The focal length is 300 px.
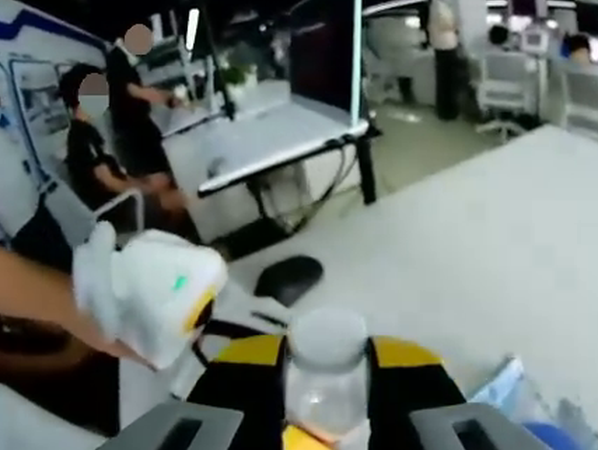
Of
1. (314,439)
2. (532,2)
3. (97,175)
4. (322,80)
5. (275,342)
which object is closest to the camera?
(275,342)

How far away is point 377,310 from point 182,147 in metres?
1.54

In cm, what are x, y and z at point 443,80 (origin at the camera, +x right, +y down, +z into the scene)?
(157.8, -158.6, 272.1)

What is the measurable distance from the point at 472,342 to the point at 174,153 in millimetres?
1659

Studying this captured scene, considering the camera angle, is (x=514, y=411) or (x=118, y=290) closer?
(x=118, y=290)

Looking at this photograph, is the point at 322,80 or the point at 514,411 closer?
the point at 514,411

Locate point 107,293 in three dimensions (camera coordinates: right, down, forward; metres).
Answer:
(-0.088, 0.033, 0.113)

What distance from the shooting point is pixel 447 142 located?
99.39 inches

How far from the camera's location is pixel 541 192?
1.335ft

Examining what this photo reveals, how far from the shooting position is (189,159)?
159.7 cm

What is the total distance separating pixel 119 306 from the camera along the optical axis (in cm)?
11.9

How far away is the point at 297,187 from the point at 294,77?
1462 mm

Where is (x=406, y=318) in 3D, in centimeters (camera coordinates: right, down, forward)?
(11.7, 10.6, 30.3)

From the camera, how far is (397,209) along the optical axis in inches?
18.92

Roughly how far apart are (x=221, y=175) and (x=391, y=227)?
0.26m

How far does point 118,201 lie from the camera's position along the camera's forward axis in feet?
4.11

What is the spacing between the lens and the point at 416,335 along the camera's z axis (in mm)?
282

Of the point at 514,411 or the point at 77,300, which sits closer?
the point at 77,300

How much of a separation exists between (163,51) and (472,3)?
15.119 ft

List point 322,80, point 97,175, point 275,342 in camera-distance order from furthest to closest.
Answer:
point 97,175 > point 322,80 > point 275,342

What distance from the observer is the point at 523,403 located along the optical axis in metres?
0.17

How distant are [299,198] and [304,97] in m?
1.51

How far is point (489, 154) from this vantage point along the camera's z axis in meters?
0.57
